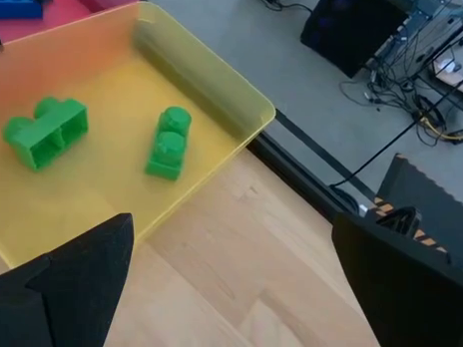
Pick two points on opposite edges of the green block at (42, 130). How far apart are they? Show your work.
Physical size: about 6.5 cm
Edges: (16, 153), (78, 101)
Size in the image = sqrt((78 - 16)^2 + (153 - 101)^2) = 81 px
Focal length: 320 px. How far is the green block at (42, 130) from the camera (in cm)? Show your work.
Depth = focal length * physical size / size in the image = 320 * 6.5 / 81 = 25.7 cm
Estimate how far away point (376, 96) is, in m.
2.123
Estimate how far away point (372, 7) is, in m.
1.842
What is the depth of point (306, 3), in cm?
250.4
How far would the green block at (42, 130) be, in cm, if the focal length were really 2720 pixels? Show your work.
Depth = focal length * physical size / size in the image = 2720 * 6.5 / 81 = 218.3 cm
